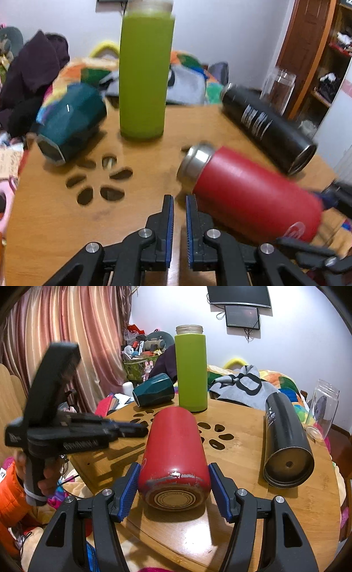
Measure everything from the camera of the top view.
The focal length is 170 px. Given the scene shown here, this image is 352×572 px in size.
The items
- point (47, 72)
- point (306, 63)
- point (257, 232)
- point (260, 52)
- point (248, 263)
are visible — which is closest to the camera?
point (248, 263)

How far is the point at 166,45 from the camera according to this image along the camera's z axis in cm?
17.7

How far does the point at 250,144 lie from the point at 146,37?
21.4 centimetres

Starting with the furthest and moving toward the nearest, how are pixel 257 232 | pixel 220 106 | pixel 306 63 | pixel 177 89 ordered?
pixel 306 63, pixel 177 89, pixel 220 106, pixel 257 232

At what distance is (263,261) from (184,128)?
0.234 metres

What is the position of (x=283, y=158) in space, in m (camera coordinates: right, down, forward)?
(0.147, 0.019, 0.204)

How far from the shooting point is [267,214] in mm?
101

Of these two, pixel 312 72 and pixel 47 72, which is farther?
pixel 312 72

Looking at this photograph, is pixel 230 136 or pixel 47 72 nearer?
pixel 230 136

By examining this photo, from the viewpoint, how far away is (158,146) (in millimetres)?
229

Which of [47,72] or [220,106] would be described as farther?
[47,72]

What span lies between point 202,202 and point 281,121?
182 mm

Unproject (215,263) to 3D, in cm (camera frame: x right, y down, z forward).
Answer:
(1.7, 5.2, 6.0)

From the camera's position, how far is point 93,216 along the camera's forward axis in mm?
136

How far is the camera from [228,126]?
29.9 cm

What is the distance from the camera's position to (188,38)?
157.1 cm

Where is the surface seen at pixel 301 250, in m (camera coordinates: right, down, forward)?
(0.088, 0.073, 0.078)

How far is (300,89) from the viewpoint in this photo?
1.731m

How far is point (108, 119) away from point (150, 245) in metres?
0.239

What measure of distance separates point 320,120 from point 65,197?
1.924 meters

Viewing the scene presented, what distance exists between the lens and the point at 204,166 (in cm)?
12.6

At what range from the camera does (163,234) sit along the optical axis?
3.07 inches

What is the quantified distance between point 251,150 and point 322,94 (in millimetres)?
1580
